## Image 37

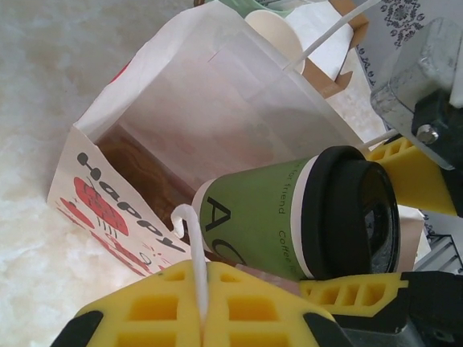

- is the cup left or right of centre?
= right
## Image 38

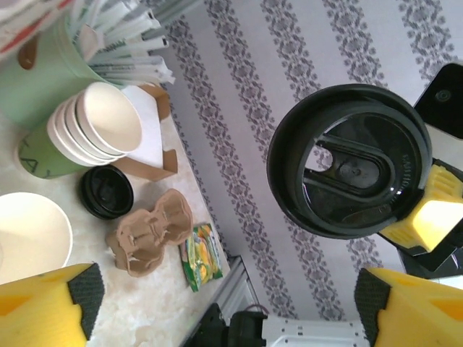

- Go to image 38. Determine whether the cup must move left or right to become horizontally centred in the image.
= right
